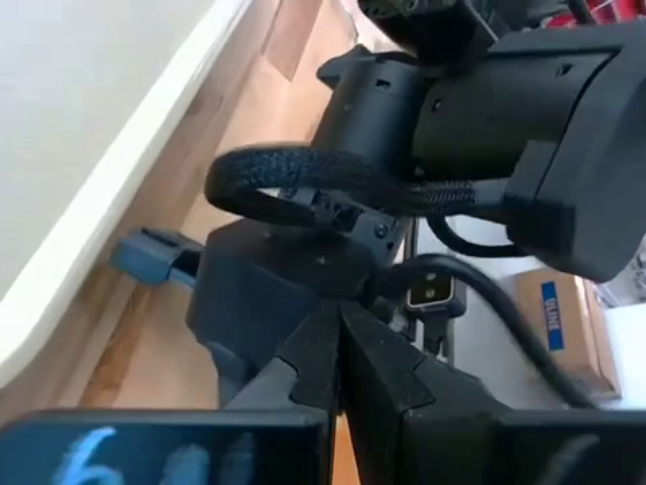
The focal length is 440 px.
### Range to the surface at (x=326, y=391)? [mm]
about 63 mm

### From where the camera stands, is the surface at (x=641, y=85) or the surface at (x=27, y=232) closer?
the surface at (x=641, y=85)

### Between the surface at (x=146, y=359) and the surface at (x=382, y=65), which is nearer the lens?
the surface at (x=382, y=65)

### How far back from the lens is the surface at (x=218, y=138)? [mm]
about 307 mm

